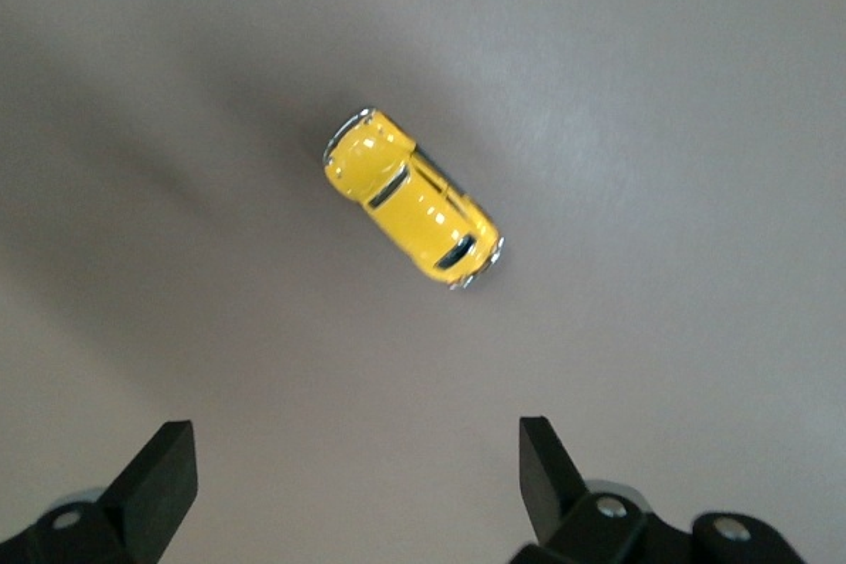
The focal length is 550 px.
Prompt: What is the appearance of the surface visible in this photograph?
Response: A plain, smooth grey surface

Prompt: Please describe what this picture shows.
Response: The picture shows a yellow toy car viewed from above on a plain grey surface, with two black gripper fingers visible at the lower edge.

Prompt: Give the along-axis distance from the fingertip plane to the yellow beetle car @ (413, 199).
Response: approx. 12.3 centimetres

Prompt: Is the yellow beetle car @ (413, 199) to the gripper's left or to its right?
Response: right

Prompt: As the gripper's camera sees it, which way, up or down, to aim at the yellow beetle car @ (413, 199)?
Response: up

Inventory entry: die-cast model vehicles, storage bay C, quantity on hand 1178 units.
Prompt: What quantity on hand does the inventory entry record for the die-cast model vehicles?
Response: 1178 units

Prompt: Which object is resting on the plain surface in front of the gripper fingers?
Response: A yellow toy car

